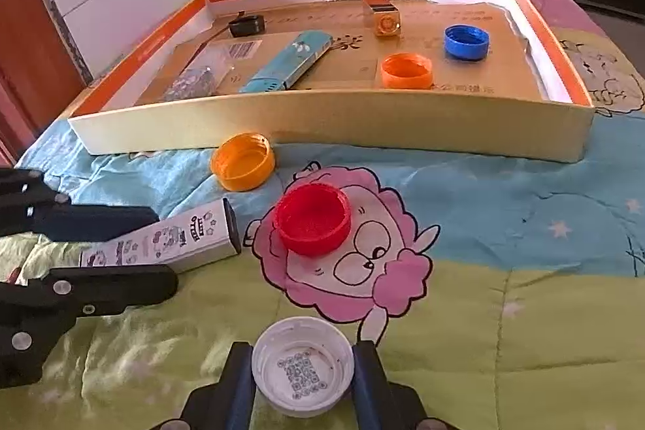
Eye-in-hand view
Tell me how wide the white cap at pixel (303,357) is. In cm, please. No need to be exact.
Roughly 3 cm.
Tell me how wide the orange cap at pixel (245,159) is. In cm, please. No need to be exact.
Roughly 3 cm.
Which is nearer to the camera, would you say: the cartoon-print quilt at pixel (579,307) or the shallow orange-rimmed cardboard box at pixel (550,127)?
The cartoon-print quilt.
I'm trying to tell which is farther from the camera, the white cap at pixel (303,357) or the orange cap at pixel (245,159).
The orange cap.
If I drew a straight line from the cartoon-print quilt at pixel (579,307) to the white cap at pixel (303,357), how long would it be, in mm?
Roughly 102 mm.
